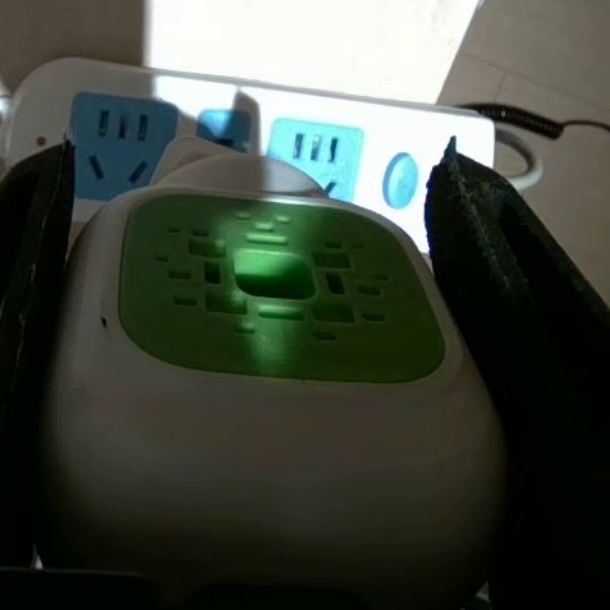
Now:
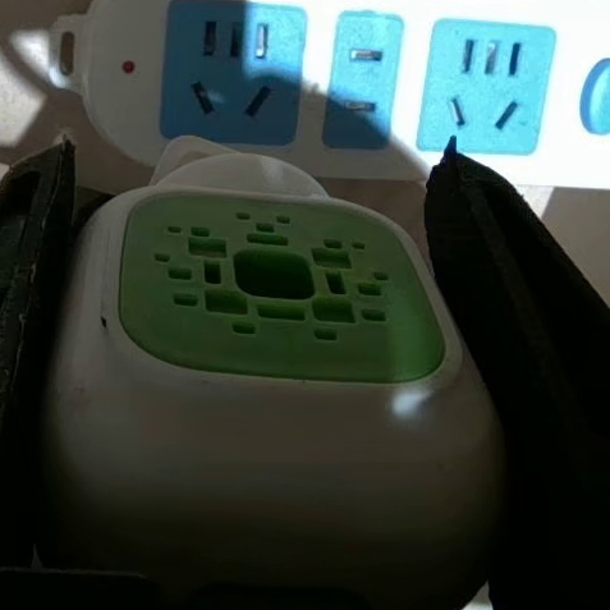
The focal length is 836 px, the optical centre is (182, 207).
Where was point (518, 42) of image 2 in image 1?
[335, 138]
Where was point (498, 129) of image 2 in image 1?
hidden
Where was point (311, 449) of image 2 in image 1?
on the gripper
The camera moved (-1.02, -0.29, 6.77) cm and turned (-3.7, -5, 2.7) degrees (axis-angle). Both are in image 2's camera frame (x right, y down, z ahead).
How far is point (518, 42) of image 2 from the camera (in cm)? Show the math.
In image 1: (335, 138)
Lens distortion: small
Without the rotation = (335, 138) rotated by (3.7, 5, -2.7) degrees = (408, 72)
Disparity in x = 408 - 518 = -110 px
Pixels from centre = 408 - 182 = 226 px
Depth = (focal length * move right - pixels from centre * move ahead) / disparity = (836 * (-1.02) - 226 * 6.77) / (-110) = (-852.72 - 1530.02) / (-110) = -2382.74 / (-110) = 21.7 cm
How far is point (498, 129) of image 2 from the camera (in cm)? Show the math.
In image 1: hidden, so can't triangulate
Estimated depth: about 22.7 cm
